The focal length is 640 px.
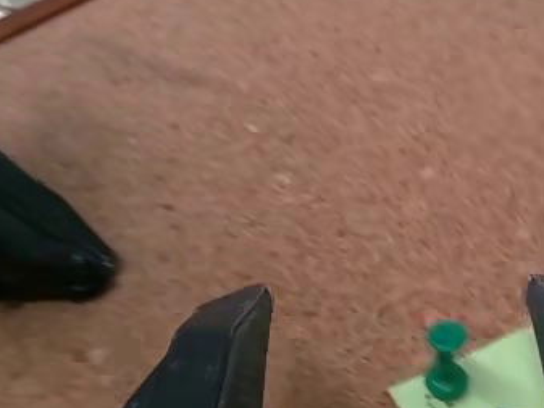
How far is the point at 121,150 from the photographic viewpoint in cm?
18.6

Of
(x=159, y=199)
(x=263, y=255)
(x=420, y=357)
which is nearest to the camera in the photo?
(x=420, y=357)

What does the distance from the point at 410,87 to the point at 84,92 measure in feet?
0.347

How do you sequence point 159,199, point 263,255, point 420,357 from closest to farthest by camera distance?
1. point 420,357
2. point 263,255
3. point 159,199

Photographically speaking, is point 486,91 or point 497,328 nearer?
point 497,328

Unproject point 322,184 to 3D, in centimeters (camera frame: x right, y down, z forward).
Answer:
(1.2, -0.5, 15.7)

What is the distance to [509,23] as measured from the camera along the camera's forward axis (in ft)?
0.650

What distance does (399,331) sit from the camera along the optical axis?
0.121 metres

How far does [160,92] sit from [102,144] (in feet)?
0.091

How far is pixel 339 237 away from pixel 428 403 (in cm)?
4.6

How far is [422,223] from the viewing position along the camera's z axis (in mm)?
141

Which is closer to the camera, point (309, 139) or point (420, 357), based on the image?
point (420, 357)

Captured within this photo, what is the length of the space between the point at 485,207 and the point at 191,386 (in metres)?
0.092

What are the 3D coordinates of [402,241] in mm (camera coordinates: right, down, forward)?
(29, 8, 138)

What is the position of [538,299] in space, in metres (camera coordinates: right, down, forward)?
(0.046, 0.016, 0.104)

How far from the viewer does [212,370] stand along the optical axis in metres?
0.075

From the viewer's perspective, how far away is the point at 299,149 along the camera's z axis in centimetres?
17.0

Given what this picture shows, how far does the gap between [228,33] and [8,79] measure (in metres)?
0.078

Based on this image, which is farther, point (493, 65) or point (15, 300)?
point (493, 65)

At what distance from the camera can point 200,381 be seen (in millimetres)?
73

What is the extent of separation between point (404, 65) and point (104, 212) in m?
0.096

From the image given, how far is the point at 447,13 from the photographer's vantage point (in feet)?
0.689

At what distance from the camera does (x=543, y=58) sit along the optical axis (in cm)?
18.0
